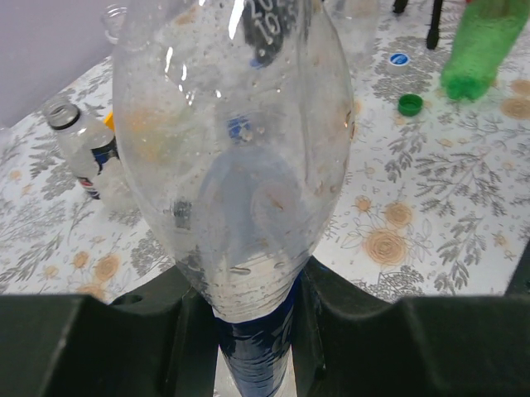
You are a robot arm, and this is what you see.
Is the pixel column number of the green screw cap near 411,102 higher than that of the image's centre column?

Yes.

To spot the green screw cap near 411,102 near the end of an edge-to-edge sweep of the photo, should the sweep begin at the left or right edge?

Left.

